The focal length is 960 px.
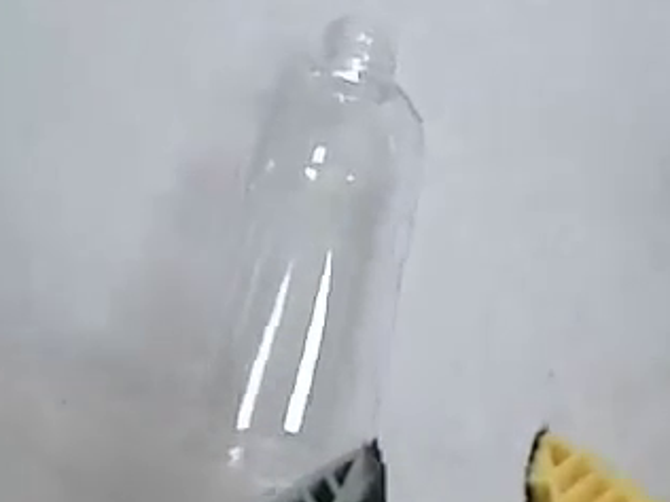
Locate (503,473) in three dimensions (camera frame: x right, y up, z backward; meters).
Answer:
(0.039, -0.052, -0.218)

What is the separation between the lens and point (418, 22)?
0.924 ft

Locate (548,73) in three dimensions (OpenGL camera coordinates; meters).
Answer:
(0.061, 0.052, -0.273)

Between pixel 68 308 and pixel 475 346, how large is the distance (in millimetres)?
98

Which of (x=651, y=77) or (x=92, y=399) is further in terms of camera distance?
(x=651, y=77)

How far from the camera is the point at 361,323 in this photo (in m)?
0.236

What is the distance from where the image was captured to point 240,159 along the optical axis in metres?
0.258

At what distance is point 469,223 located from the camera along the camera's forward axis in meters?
0.250

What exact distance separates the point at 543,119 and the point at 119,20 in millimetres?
122

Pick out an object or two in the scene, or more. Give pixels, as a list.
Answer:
- capless clear bottle (325, 251)

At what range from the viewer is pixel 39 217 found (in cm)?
25.0

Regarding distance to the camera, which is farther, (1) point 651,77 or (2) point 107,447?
(1) point 651,77

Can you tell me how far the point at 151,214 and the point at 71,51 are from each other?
0.188ft

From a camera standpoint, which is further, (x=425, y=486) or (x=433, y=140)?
(x=433, y=140)

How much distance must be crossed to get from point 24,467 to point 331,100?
4.80 inches

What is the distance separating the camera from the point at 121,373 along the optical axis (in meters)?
0.229

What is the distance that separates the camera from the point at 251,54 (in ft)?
0.904

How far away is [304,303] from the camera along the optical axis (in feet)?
0.782
